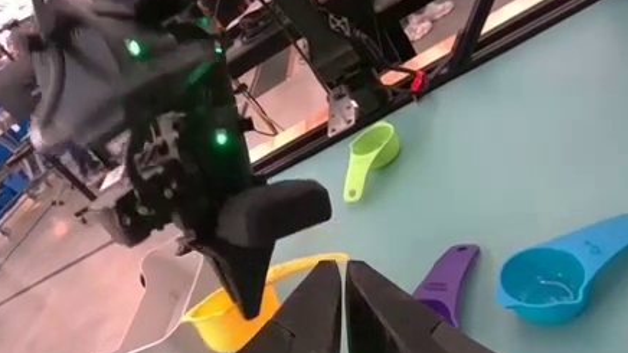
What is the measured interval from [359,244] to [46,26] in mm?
389

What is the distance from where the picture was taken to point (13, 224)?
562.6cm

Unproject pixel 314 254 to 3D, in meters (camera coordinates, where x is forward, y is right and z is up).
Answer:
(0.572, 0.000, -0.096)

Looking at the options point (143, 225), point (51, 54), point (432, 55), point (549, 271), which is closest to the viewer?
point (51, 54)

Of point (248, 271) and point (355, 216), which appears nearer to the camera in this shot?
point (248, 271)

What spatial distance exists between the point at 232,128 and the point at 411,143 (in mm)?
379

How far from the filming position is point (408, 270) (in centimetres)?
46.3

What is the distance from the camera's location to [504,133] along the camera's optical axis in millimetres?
548

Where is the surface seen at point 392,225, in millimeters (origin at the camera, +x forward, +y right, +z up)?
(532, 89, -56)

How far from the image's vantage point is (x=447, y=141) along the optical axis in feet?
1.97

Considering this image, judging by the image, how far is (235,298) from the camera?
33.4cm

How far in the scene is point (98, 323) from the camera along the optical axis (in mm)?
3022

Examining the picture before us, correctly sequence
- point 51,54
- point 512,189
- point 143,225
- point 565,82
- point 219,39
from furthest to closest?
point 565,82 → point 512,189 → point 219,39 → point 143,225 → point 51,54

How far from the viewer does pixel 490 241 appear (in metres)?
0.43

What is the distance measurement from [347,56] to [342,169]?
0.16 m

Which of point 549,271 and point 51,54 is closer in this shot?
point 51,54

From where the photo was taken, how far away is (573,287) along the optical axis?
1.113ft

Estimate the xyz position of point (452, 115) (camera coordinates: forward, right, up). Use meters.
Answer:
(0.639, 0.187, 0.081)

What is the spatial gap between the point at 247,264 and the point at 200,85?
12.5cm

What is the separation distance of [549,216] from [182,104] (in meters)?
0.33

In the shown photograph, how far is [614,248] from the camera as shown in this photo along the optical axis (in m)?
0.34

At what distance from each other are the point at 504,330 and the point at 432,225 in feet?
0.51

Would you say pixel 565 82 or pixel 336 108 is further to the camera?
pixel 336 108
